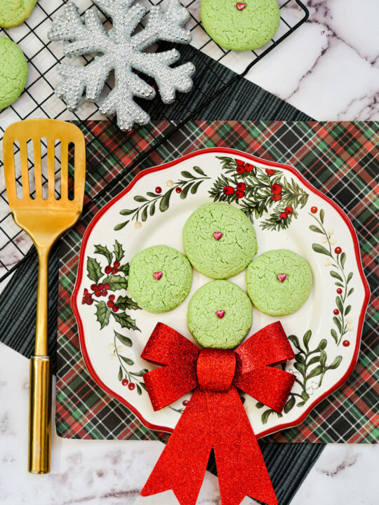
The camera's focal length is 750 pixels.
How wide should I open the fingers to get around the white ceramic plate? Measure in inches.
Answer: The real width of the white ceramic plate is roughly 10.7 inches.
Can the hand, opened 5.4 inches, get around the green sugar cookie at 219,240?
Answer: Yes
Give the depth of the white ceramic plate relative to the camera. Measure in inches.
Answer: The image puts the white ceramic plate at a depth of 28.0 inches.
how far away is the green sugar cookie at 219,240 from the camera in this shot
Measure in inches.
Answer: From where the picture was taken, the green sugar cookie at 219,240 is about 26.9 inches away.
